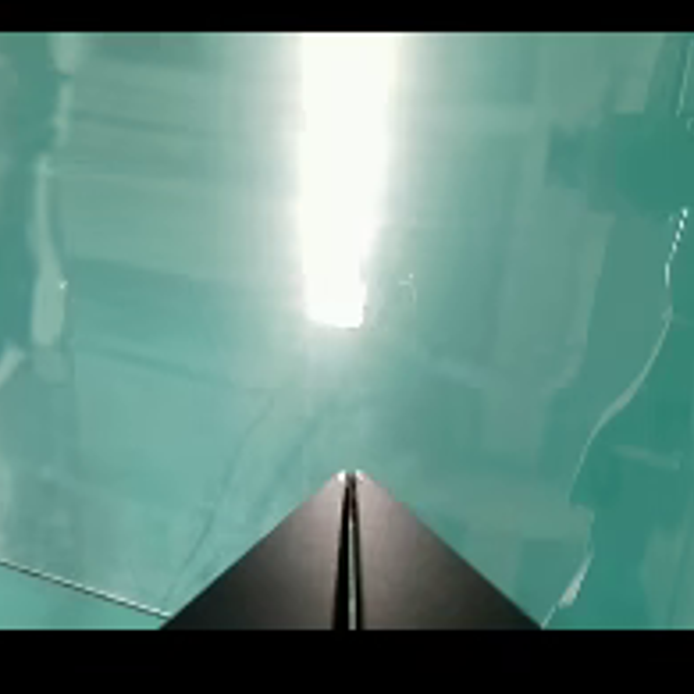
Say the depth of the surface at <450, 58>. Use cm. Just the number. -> 30
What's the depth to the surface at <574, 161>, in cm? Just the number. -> 30
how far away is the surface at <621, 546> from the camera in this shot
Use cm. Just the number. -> 35
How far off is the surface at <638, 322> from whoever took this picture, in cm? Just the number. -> 31
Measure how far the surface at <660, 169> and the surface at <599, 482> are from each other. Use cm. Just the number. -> 13
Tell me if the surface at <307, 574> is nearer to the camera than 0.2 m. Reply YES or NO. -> YES
